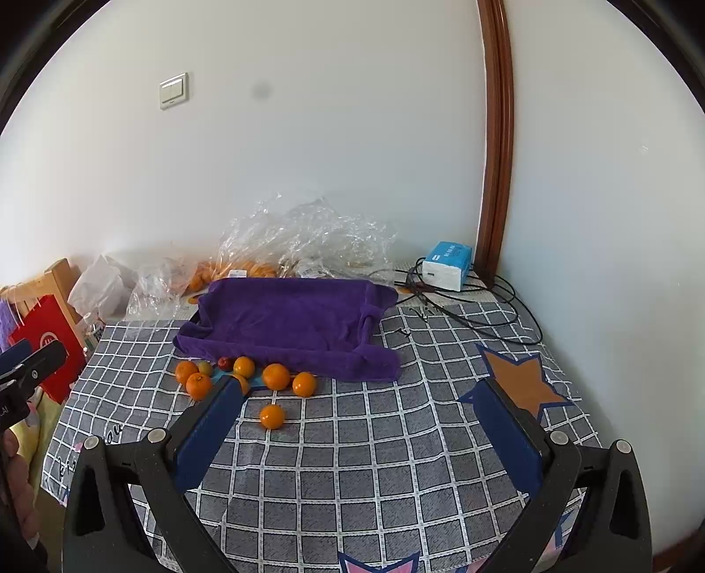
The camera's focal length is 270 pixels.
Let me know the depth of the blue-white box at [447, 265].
54.7 cm.

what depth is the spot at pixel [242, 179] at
56.9 cm.

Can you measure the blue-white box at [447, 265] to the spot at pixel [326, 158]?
36.5 cm.

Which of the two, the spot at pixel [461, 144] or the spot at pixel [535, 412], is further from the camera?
The spot at pixel [461, 144].

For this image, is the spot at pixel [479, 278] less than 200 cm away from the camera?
Yes.

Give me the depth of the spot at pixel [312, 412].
33.1 cm.

